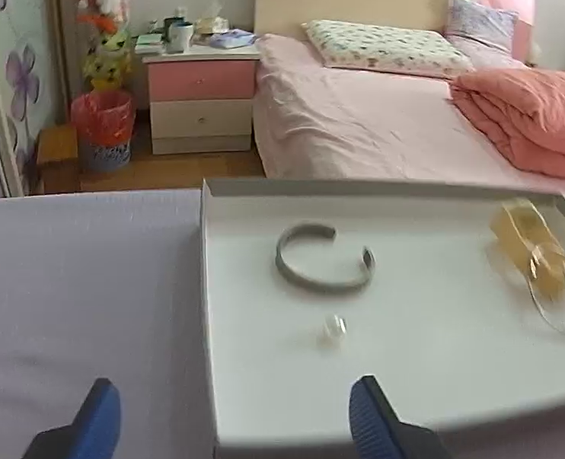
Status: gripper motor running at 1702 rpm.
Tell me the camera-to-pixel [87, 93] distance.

~6.0 ft

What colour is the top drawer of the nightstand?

Pink.

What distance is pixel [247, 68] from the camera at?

~6.0 ft

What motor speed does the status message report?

The gripper motor is reported to be running at 1702 rpm.

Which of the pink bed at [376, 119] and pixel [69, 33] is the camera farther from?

pixel [69, 33]

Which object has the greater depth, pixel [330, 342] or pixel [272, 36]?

pixel [272, 36]

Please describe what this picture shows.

A shallow white box holding an open cuff bracelet, a small shiny bead-like item and a yellowish object sits in front of a gripper, with a bed and a nightstand in the background.

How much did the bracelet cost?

Can't tell from the photo.

